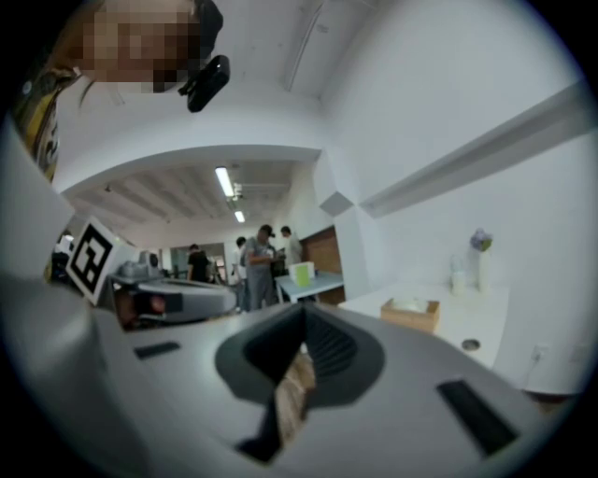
measured depth of the holder at (410, 314): 42.1 cm
the point at (195, 209) camera range: 481.5 cm
camera distance difference the point at (325, 150) vs the point at (428, 214): 50.7 cm
the point at (393, 228) camera depth: 100.2 cm
